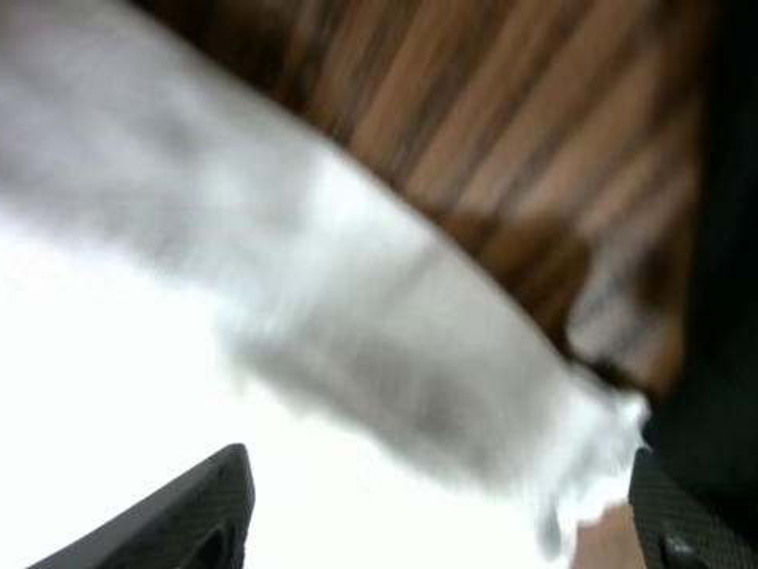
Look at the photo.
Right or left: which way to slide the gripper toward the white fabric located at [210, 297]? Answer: left
